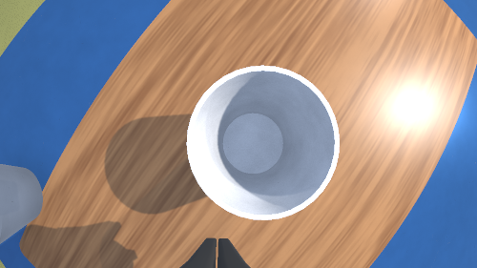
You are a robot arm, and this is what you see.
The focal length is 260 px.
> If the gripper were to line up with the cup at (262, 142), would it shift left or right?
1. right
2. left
1
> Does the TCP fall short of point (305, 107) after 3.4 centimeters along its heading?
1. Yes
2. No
1
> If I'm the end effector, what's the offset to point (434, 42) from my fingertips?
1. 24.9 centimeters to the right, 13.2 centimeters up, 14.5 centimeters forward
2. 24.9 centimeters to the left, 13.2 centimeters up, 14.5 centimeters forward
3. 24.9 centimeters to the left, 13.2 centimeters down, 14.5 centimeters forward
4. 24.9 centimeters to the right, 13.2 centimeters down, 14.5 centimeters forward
1
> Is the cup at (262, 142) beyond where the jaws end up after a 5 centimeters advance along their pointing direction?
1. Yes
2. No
1
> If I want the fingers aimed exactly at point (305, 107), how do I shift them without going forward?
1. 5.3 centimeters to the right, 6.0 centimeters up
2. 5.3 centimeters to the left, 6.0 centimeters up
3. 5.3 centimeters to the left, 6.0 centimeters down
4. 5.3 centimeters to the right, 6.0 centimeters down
1
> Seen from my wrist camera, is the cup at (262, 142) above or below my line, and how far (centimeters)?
1.6 centimeters up
